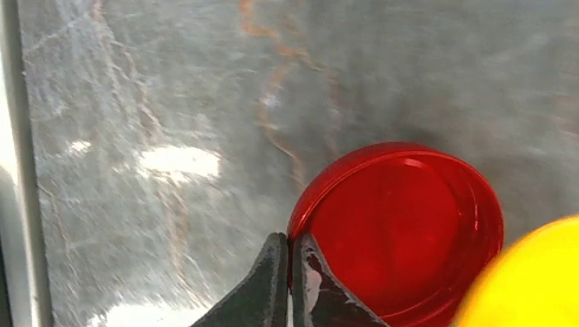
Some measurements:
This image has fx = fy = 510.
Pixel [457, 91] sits 16 centimetres from the camera.
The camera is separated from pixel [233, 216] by 18 centimetres.
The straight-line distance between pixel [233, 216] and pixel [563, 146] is 11 centimetres.
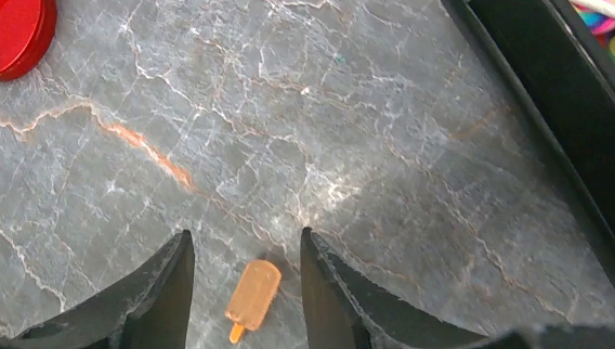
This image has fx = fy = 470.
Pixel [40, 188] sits 22 centimetres from the camera.
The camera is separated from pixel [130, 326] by 7 centimetres.
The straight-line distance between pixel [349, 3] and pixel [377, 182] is 7 centimetres.
